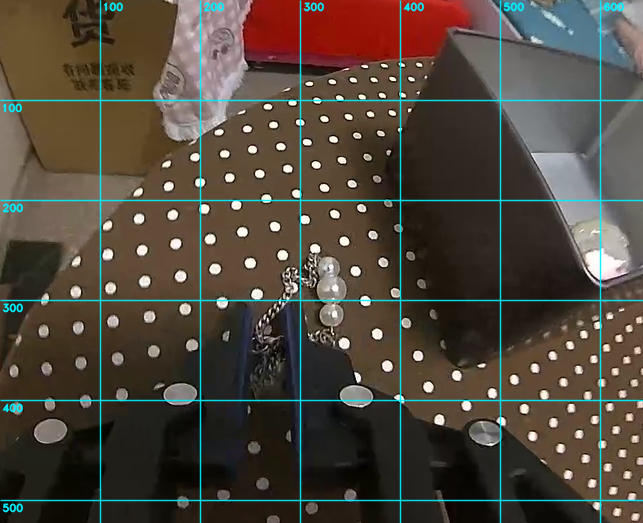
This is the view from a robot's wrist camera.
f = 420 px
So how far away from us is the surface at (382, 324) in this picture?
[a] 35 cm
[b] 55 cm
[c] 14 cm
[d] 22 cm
[c] 14 cm
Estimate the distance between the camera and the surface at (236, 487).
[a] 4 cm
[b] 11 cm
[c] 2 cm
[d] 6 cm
[b] 11 cm
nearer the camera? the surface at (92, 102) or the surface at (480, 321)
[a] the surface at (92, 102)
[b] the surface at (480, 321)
[b] the surface at (480, 321)
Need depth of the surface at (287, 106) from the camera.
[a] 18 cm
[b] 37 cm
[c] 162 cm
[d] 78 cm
[a] 18 cm
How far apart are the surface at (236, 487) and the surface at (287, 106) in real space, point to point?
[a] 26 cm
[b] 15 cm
[b] 15 cm
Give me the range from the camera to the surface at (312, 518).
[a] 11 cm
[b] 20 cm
[a] 11 cm
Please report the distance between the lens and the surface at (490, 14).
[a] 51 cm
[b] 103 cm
[b] 103 cm
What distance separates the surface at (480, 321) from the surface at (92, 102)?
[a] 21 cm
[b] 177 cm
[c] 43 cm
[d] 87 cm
[d] 87 cm
